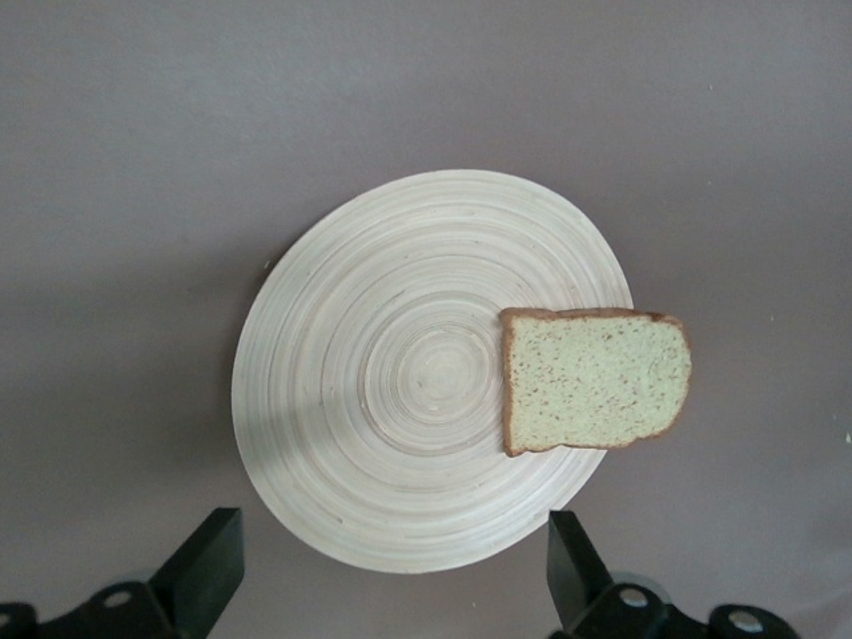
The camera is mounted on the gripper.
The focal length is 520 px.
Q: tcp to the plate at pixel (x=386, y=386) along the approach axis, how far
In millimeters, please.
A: 206 mm or so.
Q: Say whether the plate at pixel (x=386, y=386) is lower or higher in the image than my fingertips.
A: In the image, the plate at pixel (x=386, y=386) appears higher than the fingertips.
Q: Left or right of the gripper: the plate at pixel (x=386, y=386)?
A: Looks like left.
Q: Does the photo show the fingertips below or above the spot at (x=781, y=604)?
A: The fingertips appear above the spot at (x=781, y=604) in the photo.
